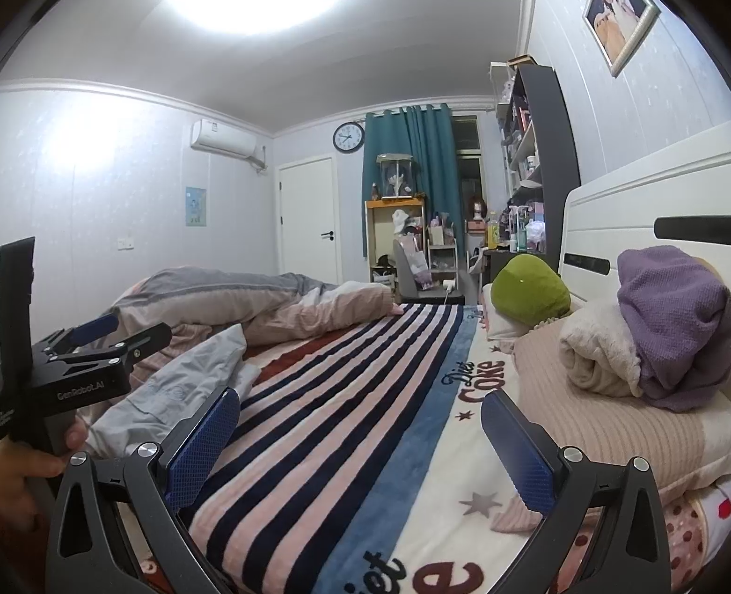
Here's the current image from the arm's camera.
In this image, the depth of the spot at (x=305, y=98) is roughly 2.74 metres.
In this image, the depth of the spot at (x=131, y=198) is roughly 1.81 metres.
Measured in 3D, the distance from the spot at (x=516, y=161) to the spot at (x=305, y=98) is 2.41 metres.
